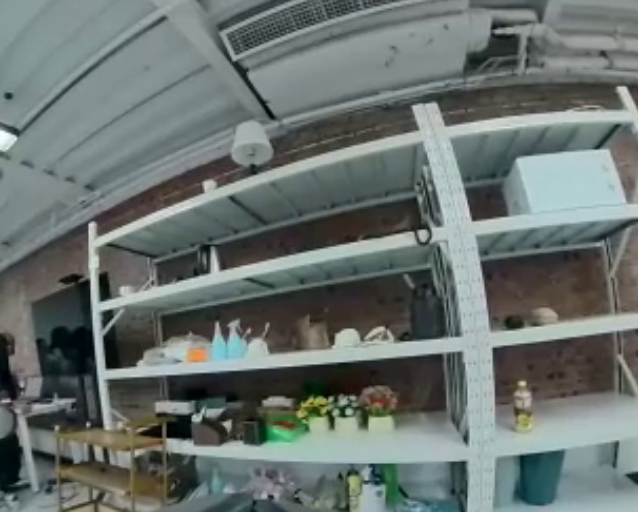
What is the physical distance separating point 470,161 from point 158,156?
251.2 cm

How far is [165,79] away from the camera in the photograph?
1.986 metres

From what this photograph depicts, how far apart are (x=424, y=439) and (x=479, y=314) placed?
583 mm

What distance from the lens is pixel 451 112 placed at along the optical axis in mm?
2087

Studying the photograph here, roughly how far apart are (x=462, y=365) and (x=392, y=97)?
1.634 metres

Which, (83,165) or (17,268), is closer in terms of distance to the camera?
(83,165)

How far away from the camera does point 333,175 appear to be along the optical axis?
166.2 cm

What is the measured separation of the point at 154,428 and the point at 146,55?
235.0 centimetres

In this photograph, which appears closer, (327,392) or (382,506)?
(382,506)

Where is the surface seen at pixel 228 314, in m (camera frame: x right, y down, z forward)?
(-0.624, 0.396, 2.121)

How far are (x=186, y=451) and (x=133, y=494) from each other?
34.7 centimetres

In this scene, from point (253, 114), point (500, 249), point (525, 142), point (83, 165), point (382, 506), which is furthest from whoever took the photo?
point (83, 165)

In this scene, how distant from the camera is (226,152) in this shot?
244.3 centimetres

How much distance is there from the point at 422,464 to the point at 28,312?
4303 mm

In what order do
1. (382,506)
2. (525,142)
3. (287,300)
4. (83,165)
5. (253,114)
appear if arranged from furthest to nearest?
1. (83,165)
2. (253,114)
3. (287,300)
4. (525,142)
5. (382,506)

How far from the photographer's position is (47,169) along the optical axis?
235.7 centimetres

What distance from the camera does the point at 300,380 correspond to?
1.922 meters

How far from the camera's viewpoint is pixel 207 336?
212.8 centimetres

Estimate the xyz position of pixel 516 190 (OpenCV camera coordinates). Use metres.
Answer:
(0.873, -0.318, 1.395)

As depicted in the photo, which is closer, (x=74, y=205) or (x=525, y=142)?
(x=525, y=142)

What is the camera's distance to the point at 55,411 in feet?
7.312

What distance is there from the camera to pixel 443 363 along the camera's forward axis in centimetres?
176.5

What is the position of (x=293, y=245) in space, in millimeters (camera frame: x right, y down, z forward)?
(-163, -72, 2119)
